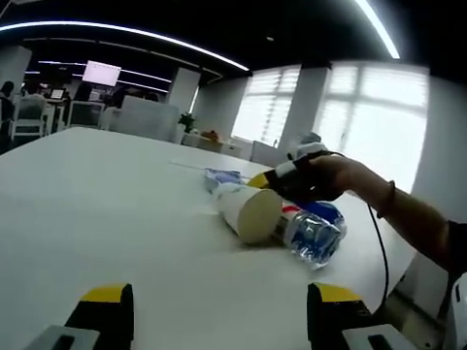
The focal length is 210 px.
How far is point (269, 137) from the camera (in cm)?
369.8
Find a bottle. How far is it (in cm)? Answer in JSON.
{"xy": [314, 238], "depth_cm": 24.2}
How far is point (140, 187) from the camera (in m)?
0.348
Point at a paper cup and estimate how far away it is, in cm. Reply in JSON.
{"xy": [250, 208], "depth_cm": 25.2}
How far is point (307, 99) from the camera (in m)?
2.964
